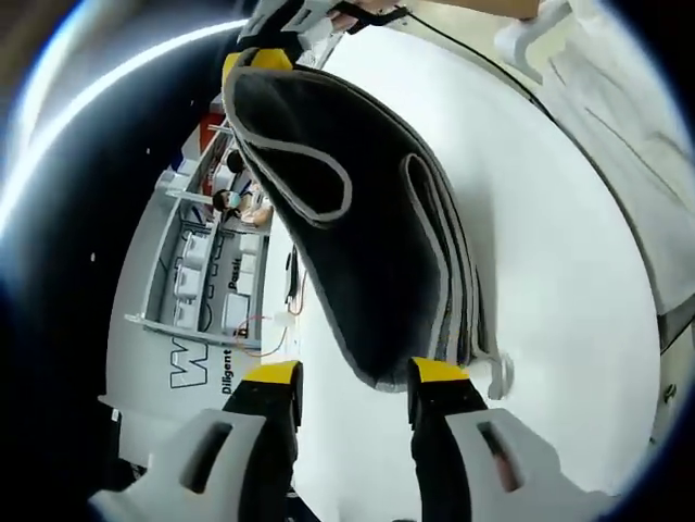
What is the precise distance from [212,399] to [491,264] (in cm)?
279.5

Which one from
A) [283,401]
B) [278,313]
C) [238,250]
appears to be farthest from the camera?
[238,250]

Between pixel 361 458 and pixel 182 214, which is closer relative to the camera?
pixel 361 458

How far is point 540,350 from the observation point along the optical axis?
10.5 centimetres

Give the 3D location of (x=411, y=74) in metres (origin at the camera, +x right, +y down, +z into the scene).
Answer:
(0.101, -0.320, 0.290)

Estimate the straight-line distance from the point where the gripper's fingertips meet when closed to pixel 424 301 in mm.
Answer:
55

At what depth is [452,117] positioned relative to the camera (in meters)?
0.207

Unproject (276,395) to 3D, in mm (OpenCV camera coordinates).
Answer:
(-29, 51, 73)

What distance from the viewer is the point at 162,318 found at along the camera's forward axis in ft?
5.982

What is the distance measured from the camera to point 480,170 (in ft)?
0.568

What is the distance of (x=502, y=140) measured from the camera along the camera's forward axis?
0.151m

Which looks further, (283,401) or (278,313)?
(278,313)

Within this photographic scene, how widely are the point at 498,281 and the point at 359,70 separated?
73.0 cm

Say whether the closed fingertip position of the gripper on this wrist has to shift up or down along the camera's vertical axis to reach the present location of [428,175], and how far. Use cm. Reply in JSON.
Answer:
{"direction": "up", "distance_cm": 10.6}

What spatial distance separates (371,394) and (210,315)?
104.73 inches

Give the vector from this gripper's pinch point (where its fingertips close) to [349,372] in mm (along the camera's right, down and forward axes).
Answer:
(-2, 108, 178)

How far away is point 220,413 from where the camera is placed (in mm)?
54

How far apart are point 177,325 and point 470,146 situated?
8.031ft

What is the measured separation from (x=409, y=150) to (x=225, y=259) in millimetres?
3045

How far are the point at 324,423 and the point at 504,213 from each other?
413 millimetres

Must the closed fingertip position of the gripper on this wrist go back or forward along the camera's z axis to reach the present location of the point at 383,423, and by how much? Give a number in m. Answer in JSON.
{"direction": "forward", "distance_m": 0.091}

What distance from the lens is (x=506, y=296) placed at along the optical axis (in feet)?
0.455

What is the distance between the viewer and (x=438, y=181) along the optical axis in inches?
5.47

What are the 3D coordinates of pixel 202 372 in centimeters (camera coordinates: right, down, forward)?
(-167.1, 124.1, 194.6)

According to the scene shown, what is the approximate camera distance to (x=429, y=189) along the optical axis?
139mm

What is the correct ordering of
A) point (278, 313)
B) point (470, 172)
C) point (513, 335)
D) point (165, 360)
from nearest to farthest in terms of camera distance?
point (513, 335)
point (470, 172)
point (278, 313)
point (165, 360)

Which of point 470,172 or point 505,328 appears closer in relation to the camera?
point 505,328
